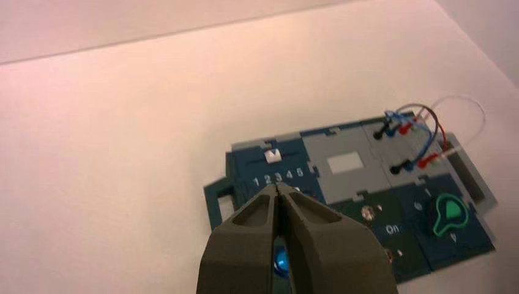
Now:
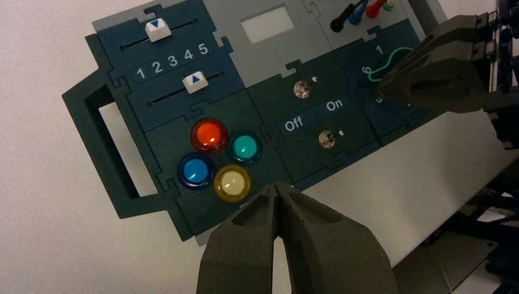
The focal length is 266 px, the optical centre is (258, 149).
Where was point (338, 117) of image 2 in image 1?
[395, 240]
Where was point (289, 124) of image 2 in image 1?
hidden
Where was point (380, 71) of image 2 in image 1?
[430, 210]
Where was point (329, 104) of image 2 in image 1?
[388, 227]
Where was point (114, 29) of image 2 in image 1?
[244, 150]
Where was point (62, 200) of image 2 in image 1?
[162, 264]
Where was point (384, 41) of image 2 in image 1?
[432, 187]
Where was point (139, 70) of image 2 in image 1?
[255, 179]
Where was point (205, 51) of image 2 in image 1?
[301, 174]
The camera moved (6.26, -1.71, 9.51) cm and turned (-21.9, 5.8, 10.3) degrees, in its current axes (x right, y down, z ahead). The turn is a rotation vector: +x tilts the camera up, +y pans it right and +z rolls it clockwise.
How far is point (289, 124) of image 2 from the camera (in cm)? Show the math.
Same point in image 1: hidden, so can't triangulate
Estimated depth ≈ 25.2 cm
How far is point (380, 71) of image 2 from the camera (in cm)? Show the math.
Same point in image 1: (430, 210)
Lens distortion: small
Without the rotation = (430, 210) rotated by (21.9, -5.8, -10.3) degrees = (394, 79)
Disparity in x = 394 - 380 = 14 px
Pixels from centre = 394 - 258 = 136 px
Depth = (focal length × move right - pixels from centre × move ahead) / disparity = (266 × 6.26 - 136 × 9.51) / 14 = (1665.16 - 1293.36) / 14 = 371.8 / 14 = 26.6 cm
